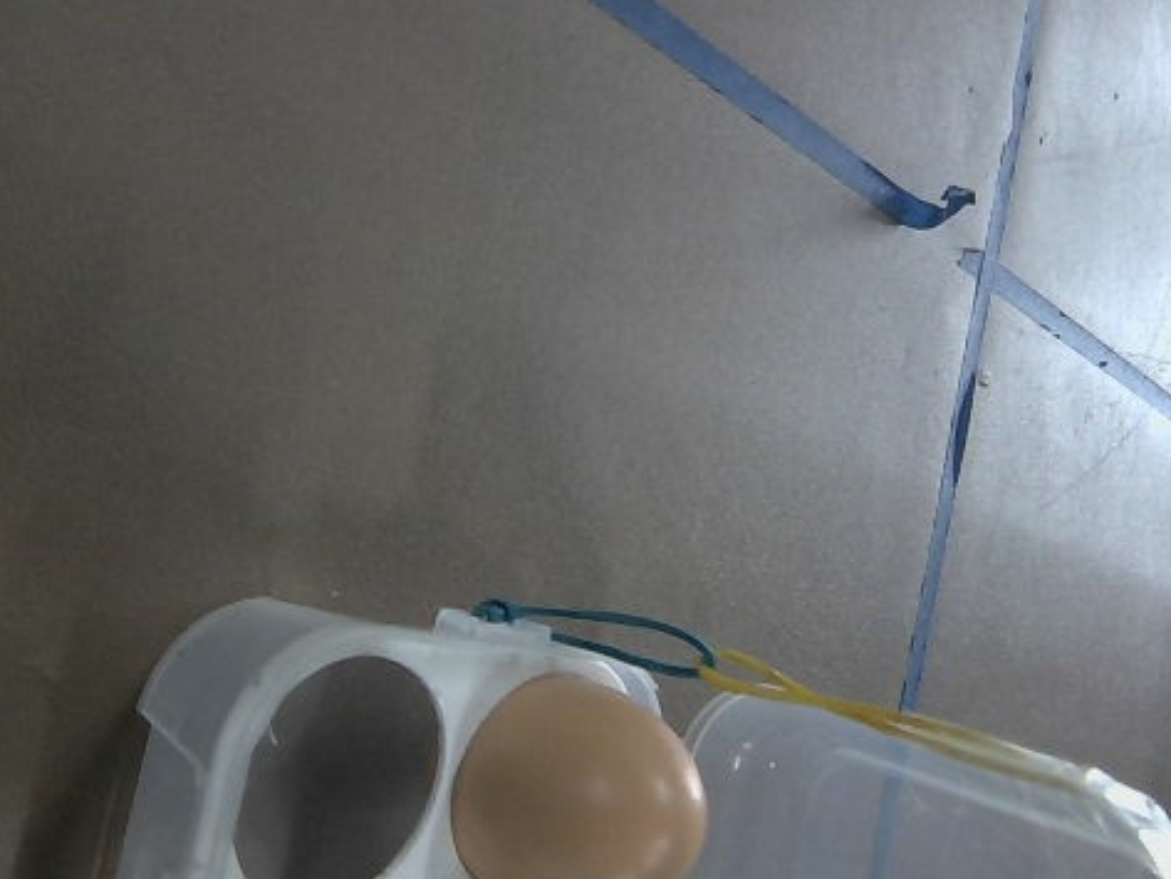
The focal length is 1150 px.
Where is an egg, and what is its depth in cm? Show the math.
Pixel: (578, 793)
Edges: (467, 748), (693, 860)
Apparent size = √((693 − 467)² + (860 − 748)²) = 252 px
Real size ≈ 4.6 cm
Distance = focal length × real size / apparent size = 1150 × 4.6 / 252 = 21.0 cm
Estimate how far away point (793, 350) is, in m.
0.325
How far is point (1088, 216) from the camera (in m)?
0.458
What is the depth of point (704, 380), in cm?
29.7
